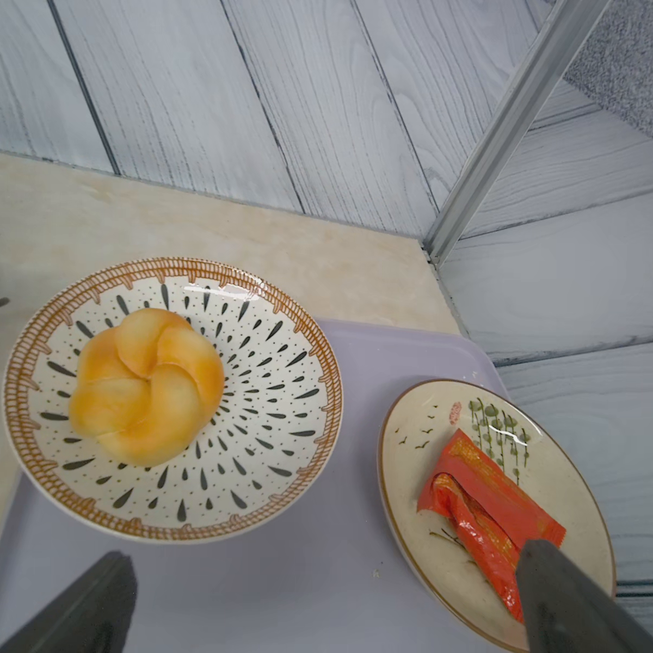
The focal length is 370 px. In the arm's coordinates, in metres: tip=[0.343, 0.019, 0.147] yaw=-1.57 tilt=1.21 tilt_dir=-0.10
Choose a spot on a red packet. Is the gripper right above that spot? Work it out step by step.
Red packet: at (484, 502)
Where the gripper would land: (242, 630)
Error right in the image ≈ 0.150 m
Error up in the image ≈ 0.068 m
Image right, in the arm's axes = (cos(yaw), sin(yaw)) = (cos(-1.57), sin(-1.57)) = (0.001, -1.000)
Image up, in the arm's axes = (-sin(yaw), cos(yaw)) = (1.000, 0.001)
Move = error right × image right + error up × image up = 0.150 × (0.001, -1.000) + 0.068 × (1.000, 0.001) = (0.068, -0.150) m
New position = tip + move = (0.343, 0.019) + (0.068, -0.150) = (0.411, -0.131) m
Distance to move = √(0.068² + (-0.150)²) = 0.165 m
Lined up (within 0.02 m)? 0.165 ≥ 0.02, so no
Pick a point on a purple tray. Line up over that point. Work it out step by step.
Purple tray: at (300, 593)
Where the gripper would land: (242, 630)
Error right in the image ≈ 0.031 m
Error up in the image ≈ 0.018 m
Image right, in the arm's axes = (cos(yaw), sin(yaw)) = (cos(-1.57), sin(-1.57)) = (0.001, -1.000)
Image up, in the arm's axes = (-sin(yaw), cos(yaw)) = (1.000, 0.001)
Move = error right × image right + error up × image up = 0.031 × (0.001, -1.000) + 0.018 × (1.000, 0.001) = (0.018, -0.031) m
New position = tip + move = (0.343, 0.019) + (0.018, -0.031) = (0.361, -0.012) m
Distance to move = √(0.018² + (-0.031)²) = 0.036 m
Lined up to begin with (within 0.02 m)? 0.036 ≥ 0.02, so no
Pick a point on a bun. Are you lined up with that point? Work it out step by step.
Bun: at (146, 390)
Where the gripper would land: (242, 630)
Error right in the image ≈ -0.074 m
Error up in the image ≈ 0.098 m
Image right, in the arm's axes = (cos(yaw), sin(yaw)) = (cos(-1.57), sin(-1.57)) = (0.001, -1.000)
Image up, in the arm's axes = (-sin(yaw), cos(yaw)) = (1.000, 0.001)
Move = error right × image right + error up × image up = -0.074 × (0.001, -1.000) + 0.098 × (1.000, 0.001) = (0.098, 0.074) m
New position = tip + move = (0.343, 0.019) + (0.098, 0.074) = (0.441, 0.093) m
Distance to move = √(0.098² + 0.074²) = 0.123 m
Lined up (within 0.02 m)? 0.123 ≥ 0.02, so no
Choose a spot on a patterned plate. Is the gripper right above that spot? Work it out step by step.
Patterned plate: at (277, 469)
Where the gripper would land: (242, 630)
Error right in the image ≈ 0.010 m
Error up in the image ≈ 0.075 m
Image right, in the arm's axes = (cos(yaw), sin(yaw)) = (cos(-1.57), sin(-1.57)) = (0.001, -1.000)
Image up, in the arm's axes = (-sin(yaw), cos(yaw)) = (1.000, 0.001)
Move = error right × image right + error up × image up = 0.010 × (0.001, -1.000) + 0.075 × (1.000, 0.001) = (0.075, -0.010) m
New position = tip + move = (0.343, 0.019) + (0.075, -0.010) = (0.418, 0.009) m
Distance to move = √(0.075² + (-0.010)²) = 0.076 m
Lined up (within 0.02 m)? 0.076 ≥ 0.02, so no
